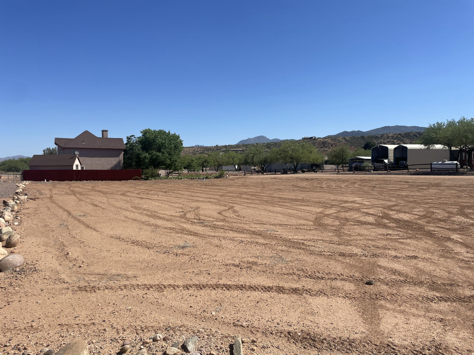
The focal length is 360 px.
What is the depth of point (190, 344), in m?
2.92
